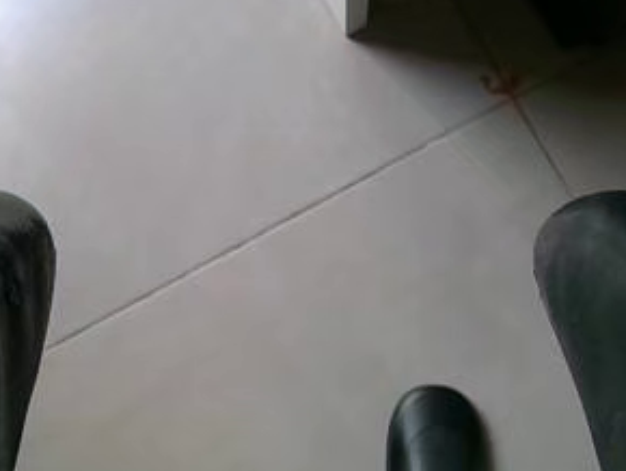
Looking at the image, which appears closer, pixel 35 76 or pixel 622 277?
pixel 622 277

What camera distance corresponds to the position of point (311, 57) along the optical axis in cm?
68.7

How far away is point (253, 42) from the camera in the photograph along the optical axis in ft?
2.266

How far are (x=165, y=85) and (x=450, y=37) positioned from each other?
22.6 cm

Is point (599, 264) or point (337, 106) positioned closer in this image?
point (599, 264)

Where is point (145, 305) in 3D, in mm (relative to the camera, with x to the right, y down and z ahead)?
(-133, 55, 687)

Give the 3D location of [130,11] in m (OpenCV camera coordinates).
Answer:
(-0.149, -0.182, 0.699)

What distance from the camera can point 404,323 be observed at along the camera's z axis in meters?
0.672

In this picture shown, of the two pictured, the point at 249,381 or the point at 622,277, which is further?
the point at 249,381

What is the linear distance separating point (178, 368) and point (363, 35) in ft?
0.974

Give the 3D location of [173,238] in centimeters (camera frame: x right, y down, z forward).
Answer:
(-11.1, 0.3, 68.8)

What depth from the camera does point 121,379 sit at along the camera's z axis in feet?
2.247

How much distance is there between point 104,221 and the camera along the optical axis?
2.272ft

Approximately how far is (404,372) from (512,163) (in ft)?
0.582

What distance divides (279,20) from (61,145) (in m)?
0.203

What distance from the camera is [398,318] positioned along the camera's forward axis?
0.673m

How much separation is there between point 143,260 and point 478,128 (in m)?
0.278

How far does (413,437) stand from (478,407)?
5.8 centimetres

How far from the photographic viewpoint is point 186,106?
27.24 inches

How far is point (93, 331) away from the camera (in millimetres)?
689

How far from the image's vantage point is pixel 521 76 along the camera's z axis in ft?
2.216
